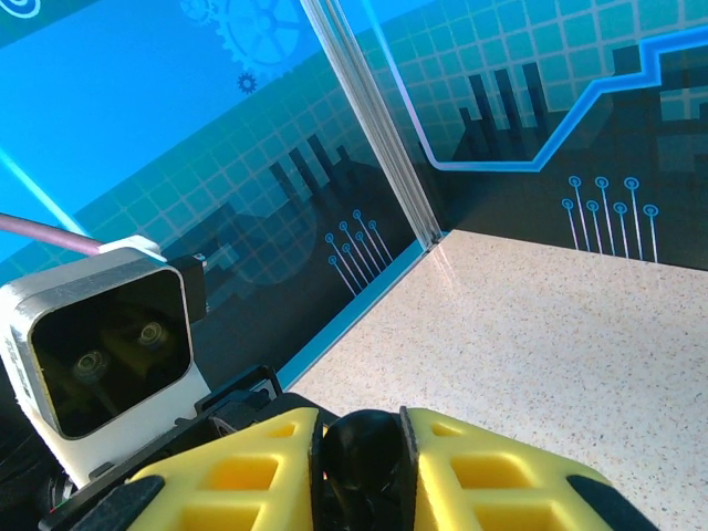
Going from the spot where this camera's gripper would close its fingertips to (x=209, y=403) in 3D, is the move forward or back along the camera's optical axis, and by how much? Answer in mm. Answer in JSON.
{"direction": "forward", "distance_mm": 75}

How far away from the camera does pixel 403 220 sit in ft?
2.995

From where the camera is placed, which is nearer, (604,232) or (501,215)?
(604,232)

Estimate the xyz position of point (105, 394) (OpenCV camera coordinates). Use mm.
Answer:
(-71, 35, 122)

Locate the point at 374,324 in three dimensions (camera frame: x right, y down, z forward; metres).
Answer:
(0.033, 0.096, 0.765)

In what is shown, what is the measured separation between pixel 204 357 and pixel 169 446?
2.026ft

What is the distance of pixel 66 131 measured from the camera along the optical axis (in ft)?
1.850

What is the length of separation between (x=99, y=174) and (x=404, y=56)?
1.599ft

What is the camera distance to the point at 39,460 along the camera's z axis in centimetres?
19.7

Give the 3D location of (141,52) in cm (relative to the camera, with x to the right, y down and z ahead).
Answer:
(-29.7, -30.1, 59.4)

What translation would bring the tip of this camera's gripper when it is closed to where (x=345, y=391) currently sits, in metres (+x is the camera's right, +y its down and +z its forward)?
(-0.017, 0.153, 0.578)

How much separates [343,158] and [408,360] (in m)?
0.386

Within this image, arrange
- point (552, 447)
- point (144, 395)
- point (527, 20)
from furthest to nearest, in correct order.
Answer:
point (527, 20) → point (552, 447) → point (144, 395)

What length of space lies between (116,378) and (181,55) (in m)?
0.633

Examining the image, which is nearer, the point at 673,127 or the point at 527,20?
the point at 673,127

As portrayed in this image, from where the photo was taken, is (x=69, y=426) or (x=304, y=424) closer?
(x=304, y=424)

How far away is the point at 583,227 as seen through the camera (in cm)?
64.0

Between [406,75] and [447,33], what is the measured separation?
0.385ft

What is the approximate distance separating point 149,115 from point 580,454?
0.689m

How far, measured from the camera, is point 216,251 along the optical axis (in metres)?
0.702

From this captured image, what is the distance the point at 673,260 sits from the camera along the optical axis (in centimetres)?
56.5

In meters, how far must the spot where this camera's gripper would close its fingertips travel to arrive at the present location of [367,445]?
0.009

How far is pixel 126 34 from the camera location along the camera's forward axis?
582 millimetres

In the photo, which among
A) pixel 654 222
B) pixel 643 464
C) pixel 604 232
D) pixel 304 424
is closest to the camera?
pixel 304 424

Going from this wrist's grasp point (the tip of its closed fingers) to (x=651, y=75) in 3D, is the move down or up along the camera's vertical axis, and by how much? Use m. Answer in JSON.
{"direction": "up", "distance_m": 0.239}

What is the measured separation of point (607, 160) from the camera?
0.547m

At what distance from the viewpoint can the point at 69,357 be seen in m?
0.110
